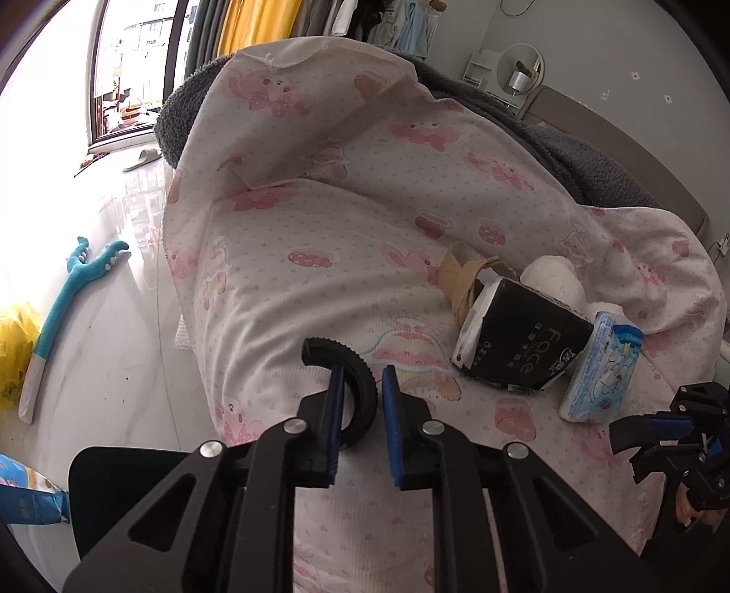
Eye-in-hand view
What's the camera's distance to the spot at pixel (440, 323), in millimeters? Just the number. 169
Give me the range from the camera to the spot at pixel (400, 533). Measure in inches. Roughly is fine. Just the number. 3
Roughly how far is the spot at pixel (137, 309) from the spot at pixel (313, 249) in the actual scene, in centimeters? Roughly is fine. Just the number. 66
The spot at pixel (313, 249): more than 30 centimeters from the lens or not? no
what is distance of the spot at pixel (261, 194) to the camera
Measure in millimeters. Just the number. 229
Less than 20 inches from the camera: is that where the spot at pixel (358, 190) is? yes
